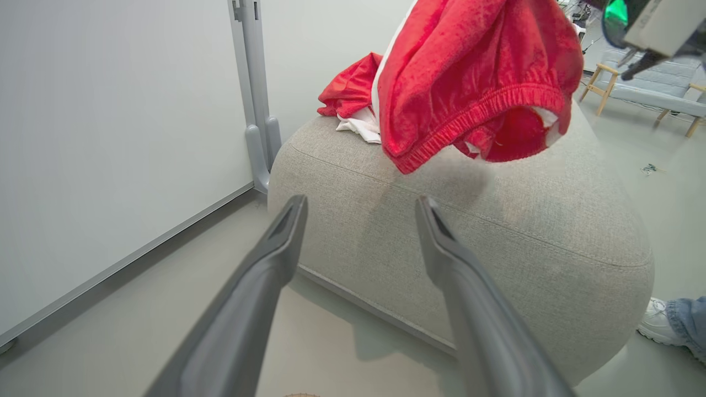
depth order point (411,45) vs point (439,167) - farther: point (439,167)
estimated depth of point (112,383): 40 centimetres
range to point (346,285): 45 centimetres
